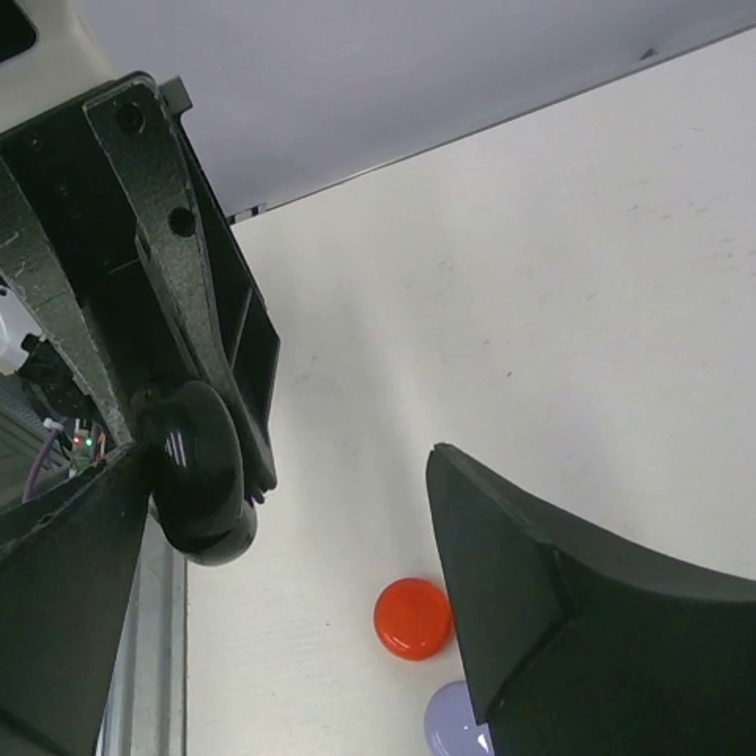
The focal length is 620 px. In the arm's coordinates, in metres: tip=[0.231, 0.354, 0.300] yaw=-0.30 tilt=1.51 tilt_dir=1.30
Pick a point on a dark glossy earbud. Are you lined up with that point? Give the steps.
Dark glossy earbud: at (189, 440)
Going straight down, the gripper lands at: (460, 671)
Error right in the picture ≈ -0.020 m
Error up in the picture ≈ -0.001 m
Picture right, in the arm's axes = (cos(yaw), sin(yaw)) = (cos(-0.30), sin(-0.30)) = (0.955, -0.296)
Picture up, in the arm's axes = (-sin(yaw), cos(yaw)) = (0.296, 0.955)
Move = error right × picture right + error up × picture up = -0.020 × (0.955, -0.296) + (-0.001) × (0.296, 0.955) = (-0.019, 0.005) m
Target = tip + move = (0.231, 0.354) + (-0.019, 0.005) = (0.212, 0.359) m
Distance to move = √((-0.019)² + 0.005²) = 0.01965 m
Lined up (within 0.02 m)? 0.01965 < 0.02, so yes
